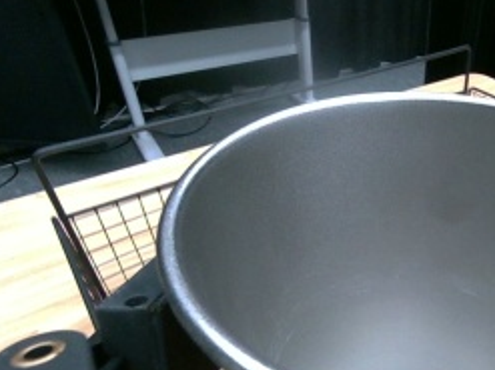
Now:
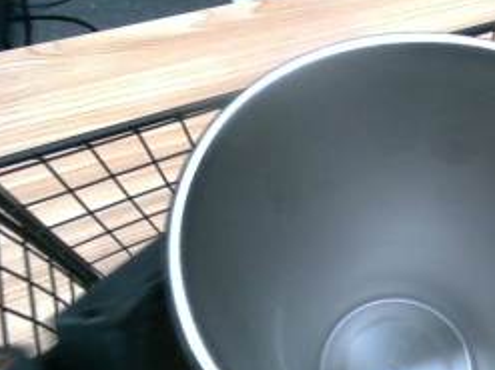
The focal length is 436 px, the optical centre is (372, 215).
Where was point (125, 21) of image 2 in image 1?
hidden
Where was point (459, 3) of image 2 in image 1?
hidden
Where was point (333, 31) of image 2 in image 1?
hidden
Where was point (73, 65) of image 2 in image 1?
[67, 199]
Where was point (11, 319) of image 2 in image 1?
[48, 325]
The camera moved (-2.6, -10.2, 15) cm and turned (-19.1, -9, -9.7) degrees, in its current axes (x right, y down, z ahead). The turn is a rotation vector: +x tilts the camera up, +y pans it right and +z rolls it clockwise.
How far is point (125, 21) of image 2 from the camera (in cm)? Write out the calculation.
In image 1: hidden, so can't triangulate
Depth by eye ≈ 130.6 cm
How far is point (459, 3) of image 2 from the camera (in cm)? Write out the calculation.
In image 1: hidden, so can't triangulate
Depth by eye ≈ 29.3 cm
